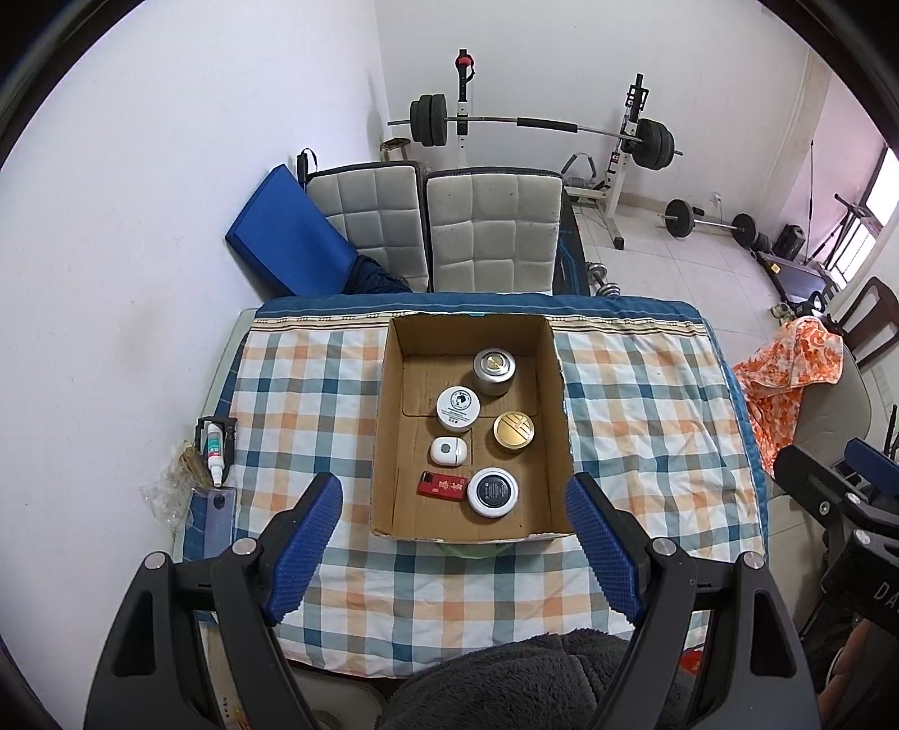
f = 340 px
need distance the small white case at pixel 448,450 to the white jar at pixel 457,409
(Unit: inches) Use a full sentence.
Measured in 3D, the distance from the small white case at pixel 448,450 to the white jar at pixel 457,409 is 2.6 inches.

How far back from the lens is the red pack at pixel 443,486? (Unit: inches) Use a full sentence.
In this image, the depth of the red pack at pixel 443,486 is roughly 19.7 inches.

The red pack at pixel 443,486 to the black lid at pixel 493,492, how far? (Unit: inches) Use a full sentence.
Taking depth into account, the red pack at pixel 443,486 and the black lid at pixel 493,492 are 3.1 inches apart.

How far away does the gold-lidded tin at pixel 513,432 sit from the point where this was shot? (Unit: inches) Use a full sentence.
Relative to the camera, the gold-lidded tin at pixel 513,432 sits at a depth of 20.7 inches.

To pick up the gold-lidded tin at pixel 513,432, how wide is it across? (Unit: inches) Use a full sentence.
The gold-lidded tin at pixel 513,432 has a width of 2.6 inches.

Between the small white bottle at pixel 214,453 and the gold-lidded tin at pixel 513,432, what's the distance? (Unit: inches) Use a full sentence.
The distance from the small white bottle at pixel 214,453 to the gold-lidded tin at pixel 513,432 is 21.4 inches.

